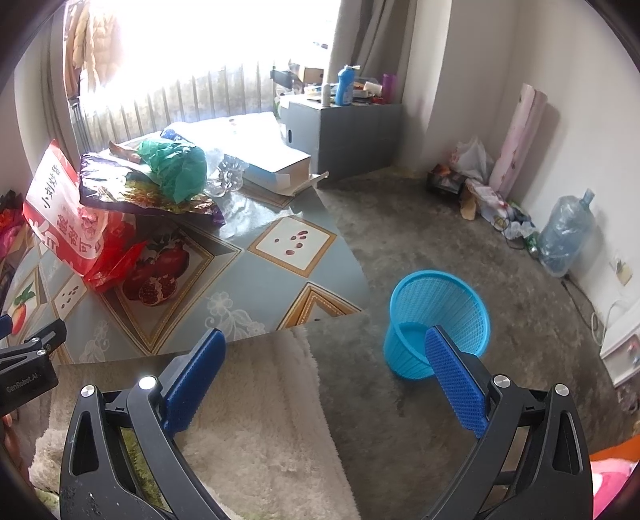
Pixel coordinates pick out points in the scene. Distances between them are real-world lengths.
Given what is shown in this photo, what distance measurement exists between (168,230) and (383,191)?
1085 millimetres

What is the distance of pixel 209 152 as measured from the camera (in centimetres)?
25.2

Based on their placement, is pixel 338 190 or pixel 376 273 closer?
pixel 376 273

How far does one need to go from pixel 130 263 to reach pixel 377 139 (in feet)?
4.159

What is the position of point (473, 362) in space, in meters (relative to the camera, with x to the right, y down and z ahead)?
(0.055, 0.037, 0.076)

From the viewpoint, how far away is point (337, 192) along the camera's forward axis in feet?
3.741

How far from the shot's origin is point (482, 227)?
105.9 cm

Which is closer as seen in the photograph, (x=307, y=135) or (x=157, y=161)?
(x=157, y=161)

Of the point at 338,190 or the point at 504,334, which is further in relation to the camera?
the point at 338,190

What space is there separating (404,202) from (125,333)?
1168mm

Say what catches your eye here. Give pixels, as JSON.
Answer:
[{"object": "blue mesh wastebasket", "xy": [435, 320]}]

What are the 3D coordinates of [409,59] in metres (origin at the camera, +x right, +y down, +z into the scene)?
(0.467, -1.159, 0.976)

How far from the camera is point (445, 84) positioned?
900 mm

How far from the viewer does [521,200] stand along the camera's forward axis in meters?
1.169

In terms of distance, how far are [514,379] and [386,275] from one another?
590mm

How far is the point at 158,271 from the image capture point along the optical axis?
0.202m

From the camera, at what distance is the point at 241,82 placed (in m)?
1.669

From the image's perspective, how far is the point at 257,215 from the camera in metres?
0.262
